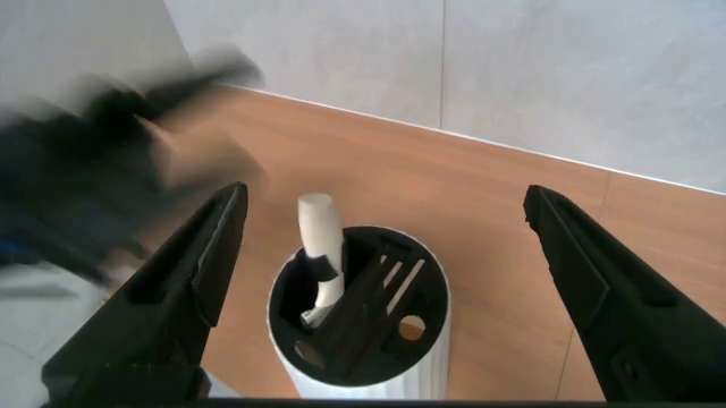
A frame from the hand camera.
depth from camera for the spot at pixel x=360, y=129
Its depth is about 85.9 cm.
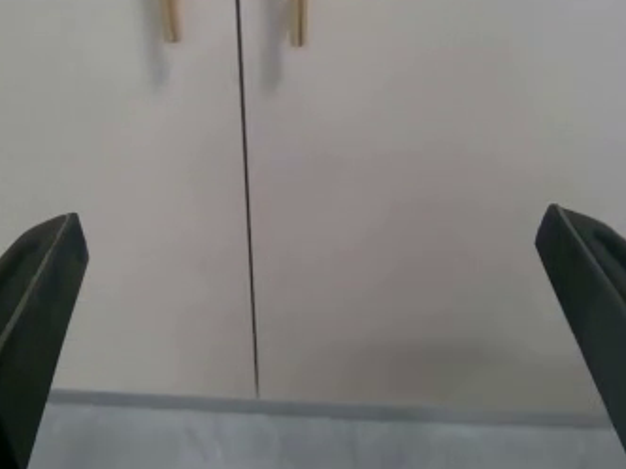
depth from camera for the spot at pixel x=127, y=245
Its depth is about 55.4 cm.
